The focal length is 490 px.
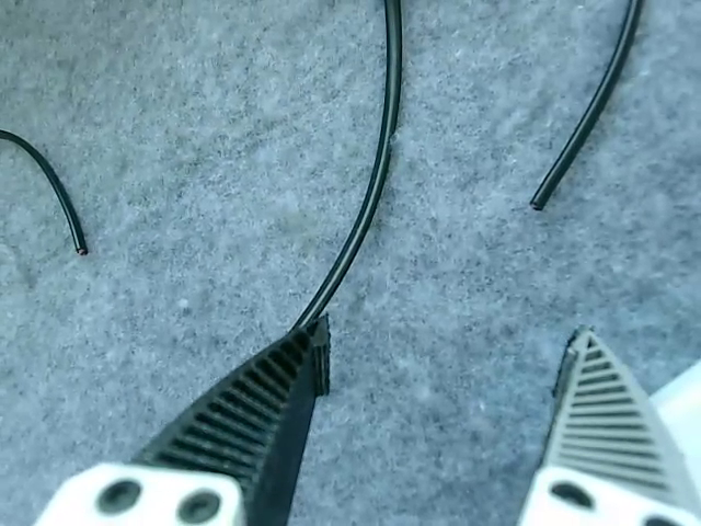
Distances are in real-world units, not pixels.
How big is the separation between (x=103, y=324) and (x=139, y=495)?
133mm

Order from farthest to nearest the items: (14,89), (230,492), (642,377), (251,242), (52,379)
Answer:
(14,89)
(52,379)
(251,242)
(642,377)
(230,492)

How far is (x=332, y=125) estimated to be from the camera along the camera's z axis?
16.6 cm

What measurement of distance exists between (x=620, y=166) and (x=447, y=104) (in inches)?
2.04

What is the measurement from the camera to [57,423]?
19.0 centimetres

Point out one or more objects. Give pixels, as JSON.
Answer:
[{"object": "black cable", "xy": [372, 186]}]

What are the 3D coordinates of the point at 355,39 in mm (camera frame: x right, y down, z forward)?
(2, -75, 167)

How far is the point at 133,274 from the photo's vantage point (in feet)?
0.614

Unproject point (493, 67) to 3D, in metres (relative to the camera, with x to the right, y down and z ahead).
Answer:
(0.043, -0.059, 0.149)

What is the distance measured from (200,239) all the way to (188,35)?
0.271ft

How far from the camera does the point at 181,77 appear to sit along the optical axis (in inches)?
7.59

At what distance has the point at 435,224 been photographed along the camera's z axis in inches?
5.84

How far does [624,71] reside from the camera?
135 mm

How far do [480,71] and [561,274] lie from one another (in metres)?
0.065

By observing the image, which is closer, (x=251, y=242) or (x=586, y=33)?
(x=586, y=33)

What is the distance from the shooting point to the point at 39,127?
0.219m

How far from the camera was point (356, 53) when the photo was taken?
16.6 centimetres

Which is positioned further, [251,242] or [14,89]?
[14,89]
